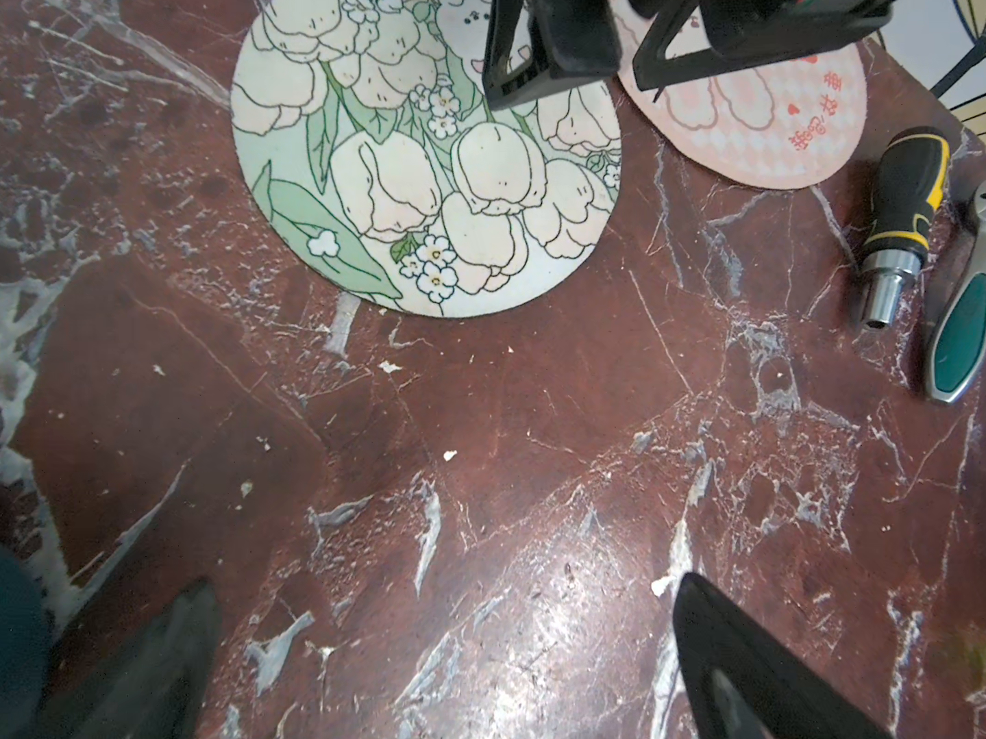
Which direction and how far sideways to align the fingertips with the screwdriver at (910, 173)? 247 millimeters right
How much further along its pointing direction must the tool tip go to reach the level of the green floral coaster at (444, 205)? 144 millimeters
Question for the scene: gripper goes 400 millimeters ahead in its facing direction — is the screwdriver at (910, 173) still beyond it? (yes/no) no
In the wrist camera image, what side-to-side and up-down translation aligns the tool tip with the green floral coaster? 0 millimeters left and 43 millimeters up
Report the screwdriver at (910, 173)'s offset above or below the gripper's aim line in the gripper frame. 48 millimeters up
